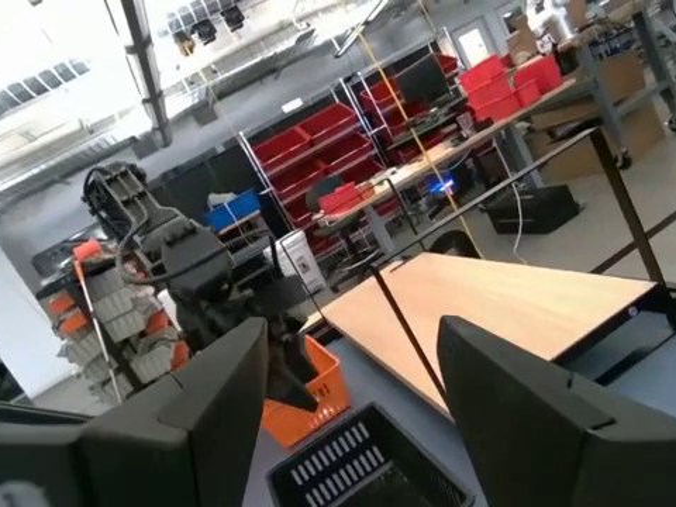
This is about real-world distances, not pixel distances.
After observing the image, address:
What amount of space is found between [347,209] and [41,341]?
11.499 ft

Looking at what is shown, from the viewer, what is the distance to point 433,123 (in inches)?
135.01

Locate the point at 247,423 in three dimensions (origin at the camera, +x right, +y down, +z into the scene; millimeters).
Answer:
(-17, 32, 84)

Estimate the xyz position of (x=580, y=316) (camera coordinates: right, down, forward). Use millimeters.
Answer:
(195, 51, 381)

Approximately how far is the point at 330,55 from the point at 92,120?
7.604 ft

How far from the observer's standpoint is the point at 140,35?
2.539m

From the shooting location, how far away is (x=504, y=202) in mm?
3036

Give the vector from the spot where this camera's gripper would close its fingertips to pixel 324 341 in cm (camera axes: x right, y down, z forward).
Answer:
(-2.5, 11.7, 59.7)

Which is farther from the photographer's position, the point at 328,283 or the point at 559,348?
the point at 328,283

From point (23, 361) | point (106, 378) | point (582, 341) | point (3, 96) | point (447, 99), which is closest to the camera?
point (582, 341)

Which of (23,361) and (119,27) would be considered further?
(23,361)

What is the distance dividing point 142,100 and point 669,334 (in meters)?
4.015

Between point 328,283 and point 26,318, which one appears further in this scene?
point 26,318

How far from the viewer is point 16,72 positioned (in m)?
2.873

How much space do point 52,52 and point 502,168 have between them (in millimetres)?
3272

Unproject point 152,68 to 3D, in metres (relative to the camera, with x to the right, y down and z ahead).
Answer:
(-1.281, -1.277, 3.049)

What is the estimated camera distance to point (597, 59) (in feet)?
9.777

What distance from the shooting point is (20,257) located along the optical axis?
408.9cm

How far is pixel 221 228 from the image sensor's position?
3571mm

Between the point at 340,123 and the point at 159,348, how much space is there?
7.630 ft

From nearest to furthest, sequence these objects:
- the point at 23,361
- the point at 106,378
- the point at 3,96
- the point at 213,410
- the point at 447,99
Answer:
the point at 213,410 → the point at 106,378 → the point at 3,96 → the point at 447,99 → the point at 23,361

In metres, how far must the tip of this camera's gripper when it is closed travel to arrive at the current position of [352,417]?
0.307

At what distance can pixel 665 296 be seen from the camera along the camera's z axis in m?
0.378

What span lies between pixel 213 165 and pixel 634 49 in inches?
121.71

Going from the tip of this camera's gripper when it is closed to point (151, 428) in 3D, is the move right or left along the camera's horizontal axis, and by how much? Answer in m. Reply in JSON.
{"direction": "left", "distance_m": 0.026}

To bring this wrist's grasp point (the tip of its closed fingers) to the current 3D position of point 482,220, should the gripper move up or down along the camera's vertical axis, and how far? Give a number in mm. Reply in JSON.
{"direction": "up", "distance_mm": 264}

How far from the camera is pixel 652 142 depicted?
122.37 inches
